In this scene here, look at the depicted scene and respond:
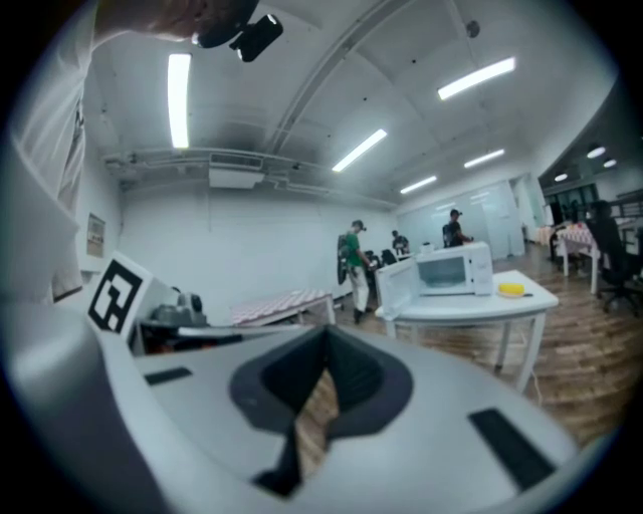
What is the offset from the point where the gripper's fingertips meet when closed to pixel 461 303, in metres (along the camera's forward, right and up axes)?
(0.472, 0.680, -0.209)

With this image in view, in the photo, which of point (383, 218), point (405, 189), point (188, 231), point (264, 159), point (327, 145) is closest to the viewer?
point (188, 231)

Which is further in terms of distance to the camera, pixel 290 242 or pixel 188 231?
pixel 290 242

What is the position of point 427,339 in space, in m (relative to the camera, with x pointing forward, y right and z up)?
(1.368, 1.141, -1.001)

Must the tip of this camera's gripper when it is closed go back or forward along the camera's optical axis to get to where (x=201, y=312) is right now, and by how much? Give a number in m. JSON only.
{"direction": "forward", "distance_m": 0.025}

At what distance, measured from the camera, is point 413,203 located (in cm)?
550.0

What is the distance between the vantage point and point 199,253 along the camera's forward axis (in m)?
2.278

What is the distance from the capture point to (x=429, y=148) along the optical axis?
3.519 metres

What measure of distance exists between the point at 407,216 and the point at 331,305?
5767 millimetres

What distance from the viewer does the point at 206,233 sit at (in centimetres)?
239.9

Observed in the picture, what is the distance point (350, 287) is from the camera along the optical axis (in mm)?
4070

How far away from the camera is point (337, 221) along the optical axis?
14.054 feet

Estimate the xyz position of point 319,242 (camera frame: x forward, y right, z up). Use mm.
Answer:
(3811, -150, 219)

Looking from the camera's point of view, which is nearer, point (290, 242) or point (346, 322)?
point (346, 322)

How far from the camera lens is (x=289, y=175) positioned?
3390 mm

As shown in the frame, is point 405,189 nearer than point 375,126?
No

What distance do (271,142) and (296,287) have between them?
2.936 m

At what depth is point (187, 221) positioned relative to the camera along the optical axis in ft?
7.245

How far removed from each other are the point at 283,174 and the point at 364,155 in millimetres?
2353

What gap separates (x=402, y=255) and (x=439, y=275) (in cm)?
355.6

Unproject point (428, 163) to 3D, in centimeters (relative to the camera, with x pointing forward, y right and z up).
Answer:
(406.9, 343.2, 294.9)

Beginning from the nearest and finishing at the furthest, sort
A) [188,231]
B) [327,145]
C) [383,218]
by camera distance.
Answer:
[188,231], [327,145], [383,218]

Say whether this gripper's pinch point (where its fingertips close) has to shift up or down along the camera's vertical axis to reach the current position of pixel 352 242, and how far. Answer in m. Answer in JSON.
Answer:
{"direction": "up", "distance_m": 0.202}

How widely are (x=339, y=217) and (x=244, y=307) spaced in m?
3.537

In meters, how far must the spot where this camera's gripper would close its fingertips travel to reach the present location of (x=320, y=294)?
1.565

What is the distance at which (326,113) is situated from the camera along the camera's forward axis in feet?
7.302

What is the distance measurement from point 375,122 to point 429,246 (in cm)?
324.3
